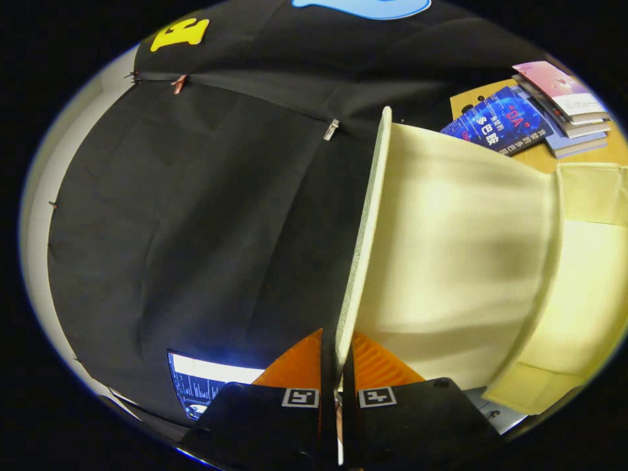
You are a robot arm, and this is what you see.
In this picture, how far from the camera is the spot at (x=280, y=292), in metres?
Depth: 0.715 m.

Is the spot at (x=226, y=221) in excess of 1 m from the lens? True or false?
False

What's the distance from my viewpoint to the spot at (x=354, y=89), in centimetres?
60.7 cm, roughly.

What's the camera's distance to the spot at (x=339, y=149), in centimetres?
77.1 cm from the camera.

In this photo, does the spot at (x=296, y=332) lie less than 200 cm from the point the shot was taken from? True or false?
True

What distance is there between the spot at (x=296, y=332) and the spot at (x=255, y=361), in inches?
Approximately 8.6 in.

